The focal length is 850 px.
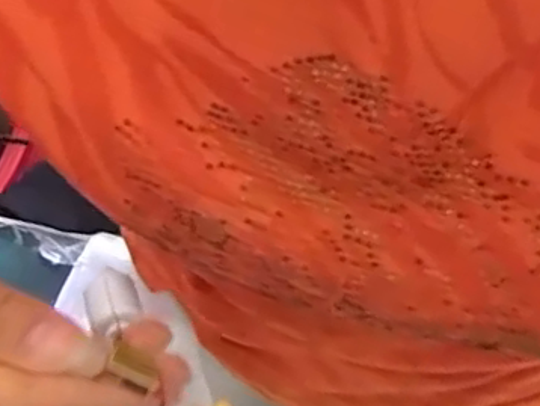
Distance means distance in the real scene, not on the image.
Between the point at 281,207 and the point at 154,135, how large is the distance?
0.039 meters

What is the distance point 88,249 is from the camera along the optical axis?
507 mm

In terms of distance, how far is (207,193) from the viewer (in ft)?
0.771

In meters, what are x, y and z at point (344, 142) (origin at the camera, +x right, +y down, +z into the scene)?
(0.019, -0.015, 0.217)

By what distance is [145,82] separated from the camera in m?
0.226

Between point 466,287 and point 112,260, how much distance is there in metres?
0.318

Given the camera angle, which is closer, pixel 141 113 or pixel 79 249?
pixel 141 113

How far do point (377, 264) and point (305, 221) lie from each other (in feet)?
0.076

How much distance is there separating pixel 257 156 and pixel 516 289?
77mm

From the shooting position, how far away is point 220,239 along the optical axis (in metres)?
0.241

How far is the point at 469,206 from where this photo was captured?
0.710ft

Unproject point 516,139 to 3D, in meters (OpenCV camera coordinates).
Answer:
(0.058, -0.015, 0.202)

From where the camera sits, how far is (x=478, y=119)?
203mm

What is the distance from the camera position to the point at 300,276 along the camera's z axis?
241mm

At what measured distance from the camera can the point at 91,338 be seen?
0.242 meters

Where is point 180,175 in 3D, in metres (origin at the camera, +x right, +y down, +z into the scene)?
(-0.024, -0.007, 0.234)

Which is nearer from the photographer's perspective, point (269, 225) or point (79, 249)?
point (269, 225)

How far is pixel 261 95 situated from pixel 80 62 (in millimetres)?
48

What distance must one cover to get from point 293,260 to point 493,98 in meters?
0.072

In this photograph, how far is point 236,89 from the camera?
21.6 cm
